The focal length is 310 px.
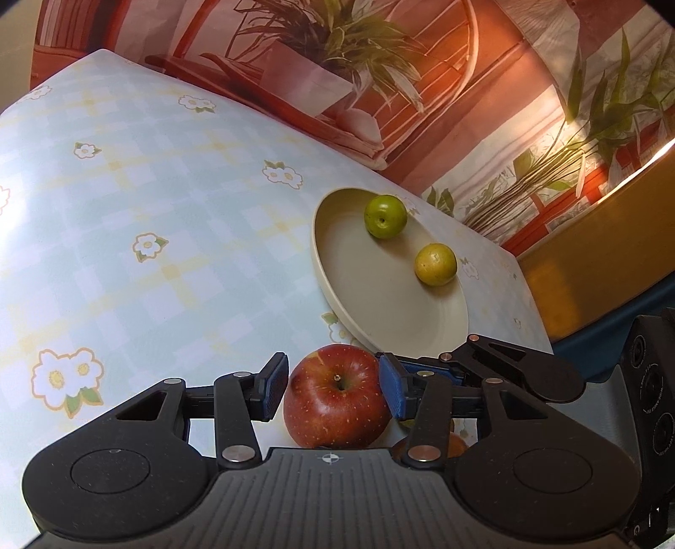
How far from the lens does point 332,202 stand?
0.272m

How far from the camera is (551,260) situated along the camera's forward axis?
2.221ft

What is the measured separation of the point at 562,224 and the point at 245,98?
0.741 metres

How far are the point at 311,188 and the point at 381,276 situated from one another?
11.0 cm

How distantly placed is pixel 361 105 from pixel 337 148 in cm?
8.6

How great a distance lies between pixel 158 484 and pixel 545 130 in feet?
2.114

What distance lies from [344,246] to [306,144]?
0.152m

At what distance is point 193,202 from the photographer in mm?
211

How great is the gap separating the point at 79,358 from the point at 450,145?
0.558m

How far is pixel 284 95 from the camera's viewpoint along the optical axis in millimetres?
395

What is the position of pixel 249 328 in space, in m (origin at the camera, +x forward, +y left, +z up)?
(0.191, 0.053, -0.029)

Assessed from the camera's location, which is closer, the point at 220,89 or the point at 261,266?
the point at 261,266

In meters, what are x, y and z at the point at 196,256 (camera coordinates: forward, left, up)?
(0.193, 0.091, 0.016)

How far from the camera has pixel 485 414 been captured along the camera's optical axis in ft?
0.239

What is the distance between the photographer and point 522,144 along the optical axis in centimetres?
45.9

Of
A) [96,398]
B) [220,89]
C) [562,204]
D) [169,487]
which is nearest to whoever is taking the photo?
[169,487]

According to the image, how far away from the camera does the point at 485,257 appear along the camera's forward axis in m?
0.491

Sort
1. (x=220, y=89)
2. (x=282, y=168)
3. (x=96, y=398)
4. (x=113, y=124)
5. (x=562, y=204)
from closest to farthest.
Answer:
(x=96, y=398) < (x=113, y=124) < (x=282, y=168) < (x=220, y=89) < (x=562, y=204)

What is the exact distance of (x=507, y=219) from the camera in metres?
0.615

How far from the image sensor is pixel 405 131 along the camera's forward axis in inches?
17.78

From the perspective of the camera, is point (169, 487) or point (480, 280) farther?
point (480, 280)

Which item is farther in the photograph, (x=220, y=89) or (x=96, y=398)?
(x=220, y=89)

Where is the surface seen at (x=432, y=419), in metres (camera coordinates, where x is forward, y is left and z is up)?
(0.071, -0.024, -0.035)
